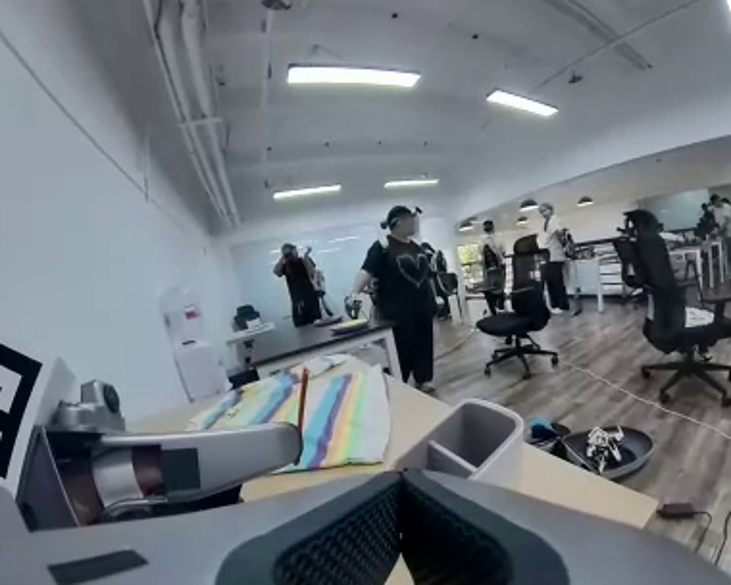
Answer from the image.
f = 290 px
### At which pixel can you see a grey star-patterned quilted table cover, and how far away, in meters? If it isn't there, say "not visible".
not visible

### what is distance of the spot at pixel (489, 424) to the camera
0.27 metres

### How much deeper does the spot at pixel (529, 139) sit in the image than the spot at pixel (578, 116)?
0.87 metres

### What's the distance to the box @ (478, 433) from the camera position? If it isn't there, say "not visible".
0.28 metres

